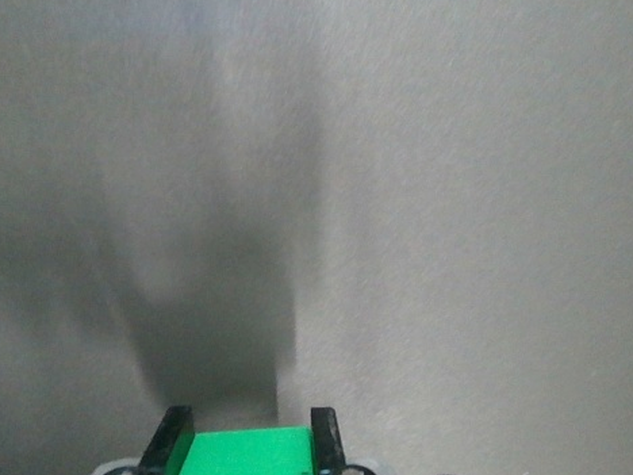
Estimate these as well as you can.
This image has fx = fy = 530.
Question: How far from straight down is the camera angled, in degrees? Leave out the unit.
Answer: 15

